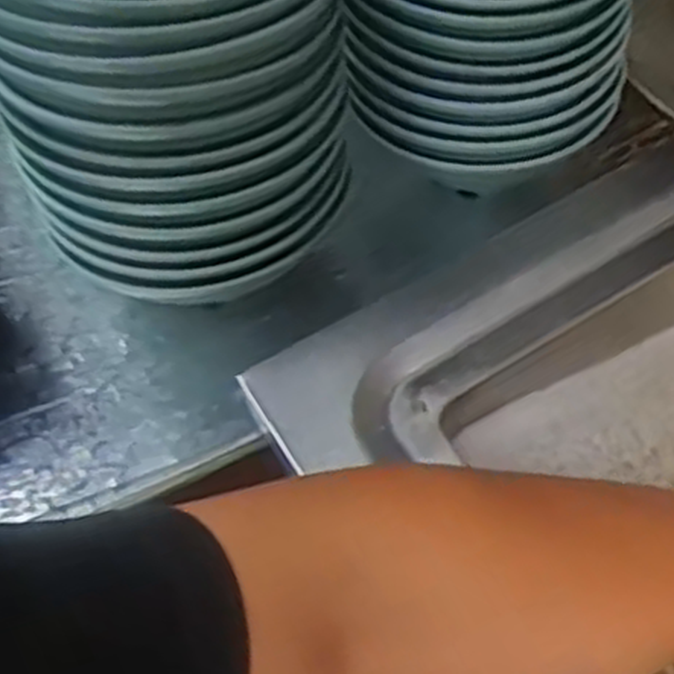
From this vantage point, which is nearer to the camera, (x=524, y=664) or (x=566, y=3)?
(x=524, y=664)

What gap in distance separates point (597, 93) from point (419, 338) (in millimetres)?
186

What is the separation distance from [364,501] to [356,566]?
25 millimetres

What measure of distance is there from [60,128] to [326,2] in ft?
0.439

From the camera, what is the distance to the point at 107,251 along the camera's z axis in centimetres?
52.3

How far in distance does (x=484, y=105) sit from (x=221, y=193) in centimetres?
16.2

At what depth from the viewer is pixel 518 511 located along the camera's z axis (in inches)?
14.90

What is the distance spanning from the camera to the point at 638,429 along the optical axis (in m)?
0.542

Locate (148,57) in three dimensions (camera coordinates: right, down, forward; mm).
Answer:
(-76, -113, 404)

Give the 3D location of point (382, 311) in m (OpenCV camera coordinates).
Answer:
(0.024, -0.014, 0.529)

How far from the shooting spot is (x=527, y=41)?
20.03 inches

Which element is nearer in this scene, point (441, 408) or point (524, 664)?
point (524, 664)

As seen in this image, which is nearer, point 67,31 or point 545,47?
point 67,31

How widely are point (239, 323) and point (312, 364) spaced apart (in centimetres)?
10.1

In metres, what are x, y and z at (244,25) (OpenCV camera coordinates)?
(-0.038, -0.128, 0.407)

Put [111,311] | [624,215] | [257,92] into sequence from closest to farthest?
[257,92]
[624,215]
[111,311]

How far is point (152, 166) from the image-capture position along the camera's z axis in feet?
1.521

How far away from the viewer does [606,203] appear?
0.549 metres

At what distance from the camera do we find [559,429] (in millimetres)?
533

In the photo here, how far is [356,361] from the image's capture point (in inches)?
20.39

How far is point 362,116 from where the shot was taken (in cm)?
55.0

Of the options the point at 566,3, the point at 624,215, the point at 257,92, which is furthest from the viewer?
the point at 624,215

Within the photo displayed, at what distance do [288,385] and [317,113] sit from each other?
0.137m
